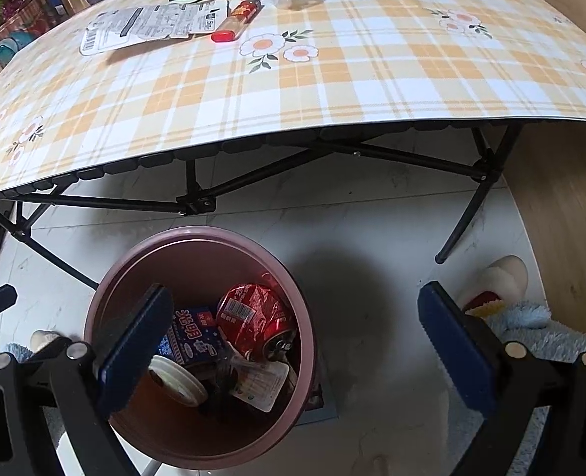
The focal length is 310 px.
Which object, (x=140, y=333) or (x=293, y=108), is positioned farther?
(x=293, y=108)

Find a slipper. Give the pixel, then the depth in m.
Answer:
[496,280], 0.485 m

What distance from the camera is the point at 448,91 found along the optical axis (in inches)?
6.70

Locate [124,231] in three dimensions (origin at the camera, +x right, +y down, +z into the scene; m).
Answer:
(-0.463, -0.008, 0.759)

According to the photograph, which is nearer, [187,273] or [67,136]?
[67,136]

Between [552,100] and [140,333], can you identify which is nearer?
[140,333]

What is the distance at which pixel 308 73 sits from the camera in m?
0.192

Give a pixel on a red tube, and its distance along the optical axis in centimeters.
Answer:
(239, 18), 23.4 centimeters

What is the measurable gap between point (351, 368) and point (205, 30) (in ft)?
1.943

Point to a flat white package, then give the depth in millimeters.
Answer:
(154, 26), 241 millimeters

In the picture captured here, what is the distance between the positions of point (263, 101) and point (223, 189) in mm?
204

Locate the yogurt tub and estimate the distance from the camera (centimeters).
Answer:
(177, 378), 32.1 centimeters

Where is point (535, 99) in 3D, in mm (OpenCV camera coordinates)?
(186, -98, 161)

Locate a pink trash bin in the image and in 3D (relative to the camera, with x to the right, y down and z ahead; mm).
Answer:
(116, 275), at (-207, 49, 319)

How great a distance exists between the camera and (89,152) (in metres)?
0.188

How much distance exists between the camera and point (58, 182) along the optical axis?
0.629 feet

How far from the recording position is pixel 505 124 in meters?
0.162

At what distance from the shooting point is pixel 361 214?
0.697 m

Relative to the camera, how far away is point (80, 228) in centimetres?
78.4

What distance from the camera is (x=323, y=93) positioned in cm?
18.0

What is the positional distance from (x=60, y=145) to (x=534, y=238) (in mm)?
873

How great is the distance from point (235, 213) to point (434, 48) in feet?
2.000
